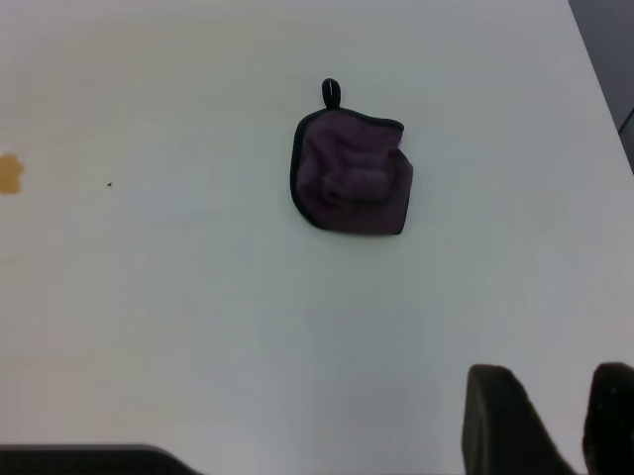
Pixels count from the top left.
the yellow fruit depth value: Can't see any yellow fruit.
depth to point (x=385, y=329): 0.509 m.
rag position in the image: (x=352, y=177)
